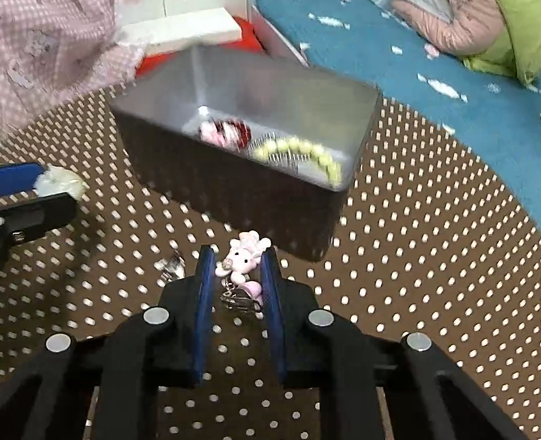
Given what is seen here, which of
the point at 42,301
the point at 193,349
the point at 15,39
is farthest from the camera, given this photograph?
the point at 15,39

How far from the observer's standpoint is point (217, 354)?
15.8 cm

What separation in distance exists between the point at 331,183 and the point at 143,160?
0.128m

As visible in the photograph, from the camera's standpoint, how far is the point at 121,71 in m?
0.958

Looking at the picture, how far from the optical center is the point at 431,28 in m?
0.946

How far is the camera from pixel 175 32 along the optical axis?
3.402 feet

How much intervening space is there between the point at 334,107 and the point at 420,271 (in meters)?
0.123

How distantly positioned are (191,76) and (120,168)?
0.091 m

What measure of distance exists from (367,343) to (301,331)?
17 mm

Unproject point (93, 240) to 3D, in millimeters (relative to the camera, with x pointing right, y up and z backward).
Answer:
(-116, -16, -190)

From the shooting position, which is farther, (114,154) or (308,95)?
(114,154)

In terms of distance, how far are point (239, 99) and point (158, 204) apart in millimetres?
104

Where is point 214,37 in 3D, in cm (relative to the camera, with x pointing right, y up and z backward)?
(-19.7, 67.3, -104.1)

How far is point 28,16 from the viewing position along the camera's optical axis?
504 mm

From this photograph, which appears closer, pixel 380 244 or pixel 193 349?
pixel 193 349

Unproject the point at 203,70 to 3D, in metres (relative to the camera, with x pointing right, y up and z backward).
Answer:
(-0.051, 0.116, -0.227)

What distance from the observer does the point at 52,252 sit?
7.13 inches

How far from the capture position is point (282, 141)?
0.762ft

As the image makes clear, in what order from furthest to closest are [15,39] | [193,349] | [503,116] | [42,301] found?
1. [503,116]
2. [15,39]
3. [42,301]
4. [193,349]

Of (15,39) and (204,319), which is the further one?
(15,39)

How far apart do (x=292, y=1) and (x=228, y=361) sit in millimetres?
1393

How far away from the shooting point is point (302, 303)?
85 mm

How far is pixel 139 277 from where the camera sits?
0.179 metres
